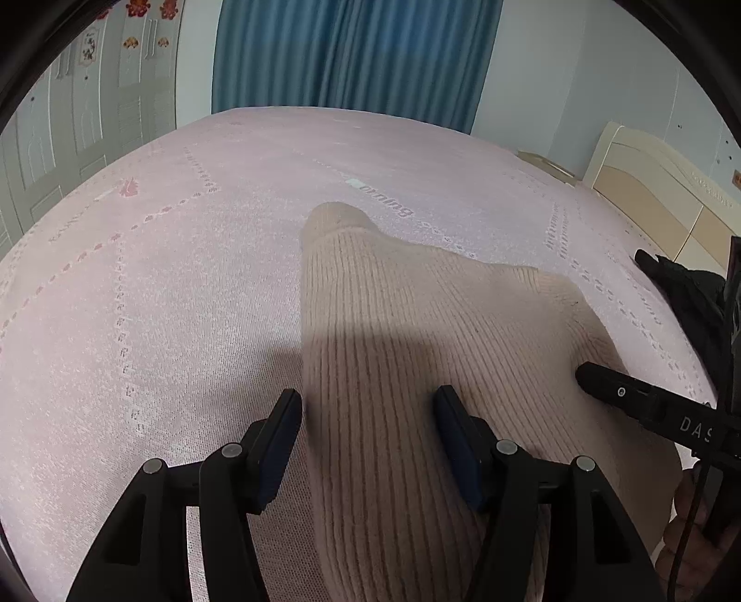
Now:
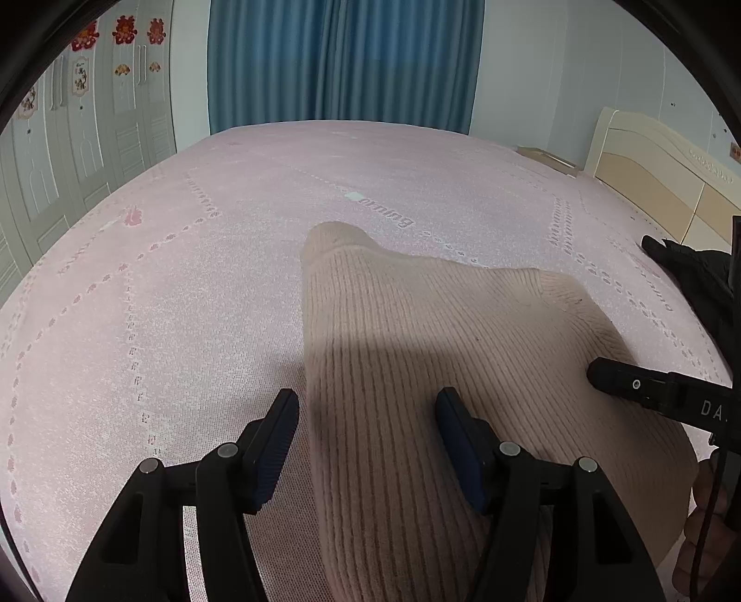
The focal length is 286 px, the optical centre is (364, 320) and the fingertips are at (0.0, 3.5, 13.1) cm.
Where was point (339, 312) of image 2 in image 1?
[343, 292]
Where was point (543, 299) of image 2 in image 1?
[540, 298]
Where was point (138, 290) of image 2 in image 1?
[130, 260]
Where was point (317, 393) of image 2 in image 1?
[317, 375]
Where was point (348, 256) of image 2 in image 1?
[352, 238]
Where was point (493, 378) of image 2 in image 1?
[492, 371]
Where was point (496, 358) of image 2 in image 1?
[495, 350]
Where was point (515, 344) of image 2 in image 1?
[514, 338]
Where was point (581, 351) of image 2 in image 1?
[574, 353]
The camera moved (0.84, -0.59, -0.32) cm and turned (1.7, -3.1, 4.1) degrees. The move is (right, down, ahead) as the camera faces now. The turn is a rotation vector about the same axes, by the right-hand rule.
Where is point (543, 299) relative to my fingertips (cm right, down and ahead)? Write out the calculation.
Match in image 1: (540, 298)
Lens distortion: noticeable, but triangulation still works here
With the camera's turn undone = (540, 298) rotated by (-1.7, 3.1, -4.1) degrees = (560, 292)
Disparity in x = 560 - 543 = 17 px
Pixels from centre = 560 - 364 = 196 px
Depth = (focal length * move right - pixels from centre * move ahead) / disparity = (286 * 0.84 - 196 * (-0.32)) / 17 = (240.24 - (-62.72)) / 17 = 302.96 / 17 = 17.8 cm
Right of the camera: about 12.9 cm
Down from the camera: about -1.5 cm
From the fingertips = (right, down, depth) - fingertips = (12.9, -1.5, 17.8) - (0.0, 3.5, 13.1) = (12.9, -5.0, 4.7) cm
Between the fingers? no
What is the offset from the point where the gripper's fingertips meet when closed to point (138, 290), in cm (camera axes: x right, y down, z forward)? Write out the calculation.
Match in image 1: (130, 260)
Lens distortion: too large to triangulate
Depth by eye: about 21.5 cm
Right of the camera: about -22.3 cm
Down from the camera: about -3.0 cm
From the fingertips = (right, down, depth) - fingertips = (-22.3, -3.0, 21.5) - (0.0, 3.5, 13.1) = (-22.3, -6.5, 8.4) cm
Between the fingers? no
